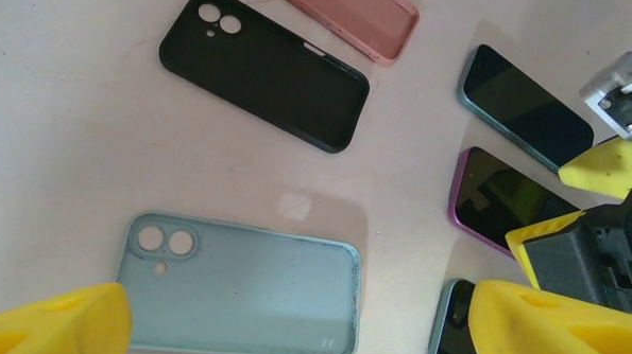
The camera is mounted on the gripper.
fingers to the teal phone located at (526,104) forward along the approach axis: 29.3 centimeters.
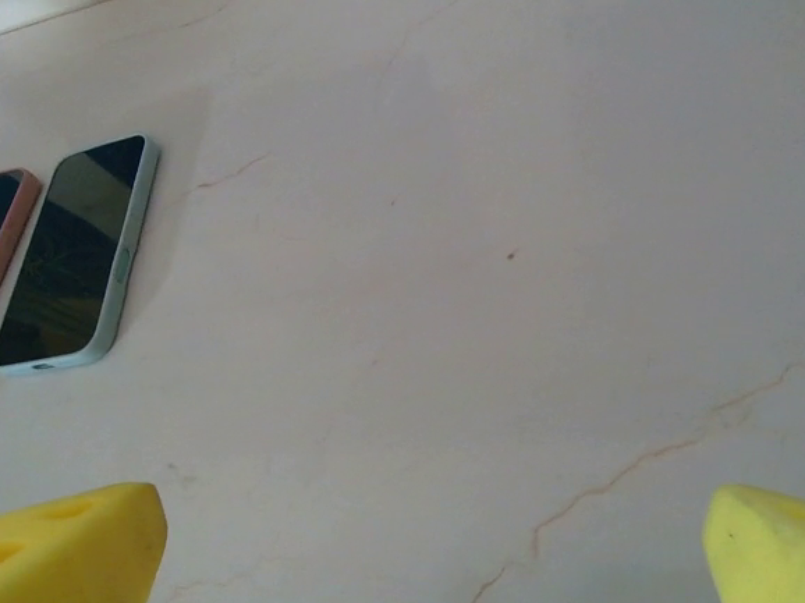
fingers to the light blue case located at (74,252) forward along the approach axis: 21.7 centimeters.
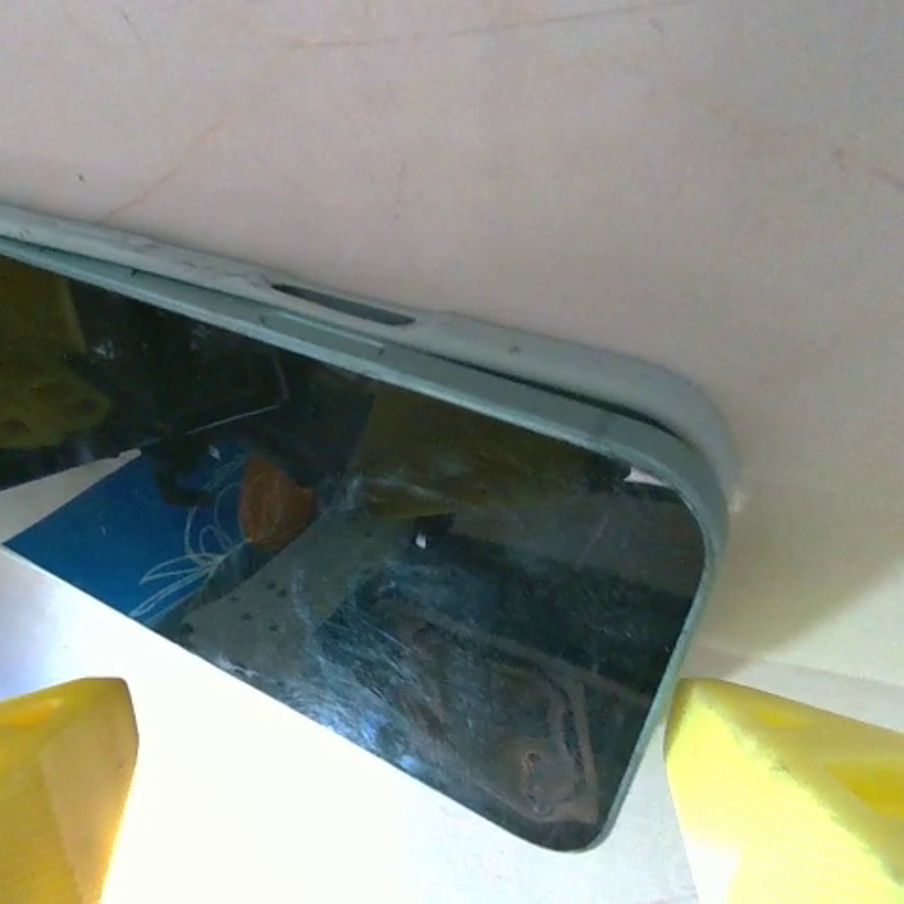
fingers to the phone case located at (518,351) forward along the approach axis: 1.9 centimeters.
